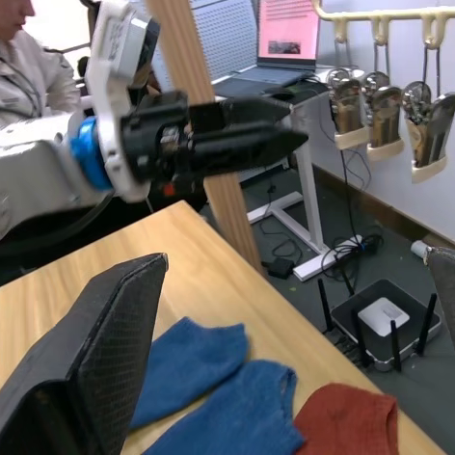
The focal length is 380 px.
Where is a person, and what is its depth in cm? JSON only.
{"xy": [14, 60], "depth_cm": 88.4}
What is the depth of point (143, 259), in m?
0.094
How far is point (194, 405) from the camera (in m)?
0.313
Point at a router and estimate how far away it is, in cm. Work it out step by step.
Position in the image: (381, 315)
Endpoints: (327, 325), (441, 325)
Apparent size = 441 - 327 = 114 px
True size ≈ 29.3 cm
Distance from the camera = focal length · true size / apparent size = 380 · 29.3 / 114 = 97.7 cm
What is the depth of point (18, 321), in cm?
44.6
